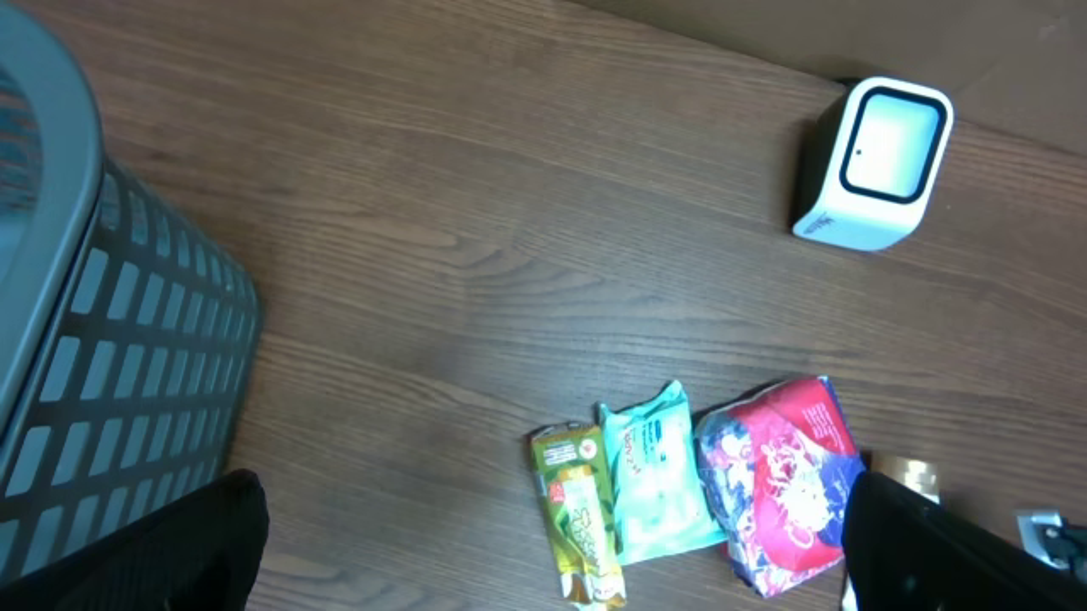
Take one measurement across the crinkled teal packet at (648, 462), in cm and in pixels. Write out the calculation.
True size ≈ 12.0 cm
Endpoints: (632, 406), (674, 554)
Size in the image = √((674 − 632)² + (554 − 406)²) = 154 px
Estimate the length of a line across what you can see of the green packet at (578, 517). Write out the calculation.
True size ≈ 4.9 cm
Endpoints: (548, 523), (611, 511)
Size in the image = √((611 − 548)² + (523 − 511)²) = 64 px
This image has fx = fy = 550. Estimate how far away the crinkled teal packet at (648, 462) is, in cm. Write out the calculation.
Depth = focal length × true size / size in the image = 550 × 12.0 / 154 = 42.9 cm
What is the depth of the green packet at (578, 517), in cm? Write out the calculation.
Depth = focal length × true size / size in the image = 550 × 4.9 / 64 = 42.1 cm
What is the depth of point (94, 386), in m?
0.24
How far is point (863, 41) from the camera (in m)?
0.48
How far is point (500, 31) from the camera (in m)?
0.52
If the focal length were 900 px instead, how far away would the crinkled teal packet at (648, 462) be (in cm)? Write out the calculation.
Depth = focal length × true size / size in the image = 900 × 12.0 / 154 = 70.1 cm
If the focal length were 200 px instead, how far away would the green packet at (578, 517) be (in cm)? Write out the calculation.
Depth = focal length × true size / size in the image = 200 × 4.9 / 64 = 15.3 cm
